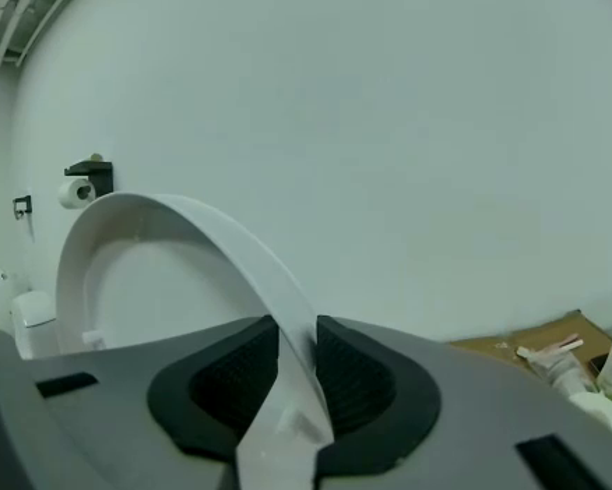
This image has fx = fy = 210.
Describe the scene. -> A gripper with two grey and black fingers holds a white, curved, shallow object in front of a plain pale wall. On the left, a toilet paper roll hangs from a dark holder on the wall, with other white items below. On the right there is an open cardboard box with assorted items, including something that looks like clear plastic.
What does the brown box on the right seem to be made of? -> It seems to be made of cardboard.
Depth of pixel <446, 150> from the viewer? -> 31.2cm
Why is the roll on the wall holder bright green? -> It isn't green; it's white.
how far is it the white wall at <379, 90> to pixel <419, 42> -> 14.0cm
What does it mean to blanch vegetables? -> Boil briefly, then cool in ice water.
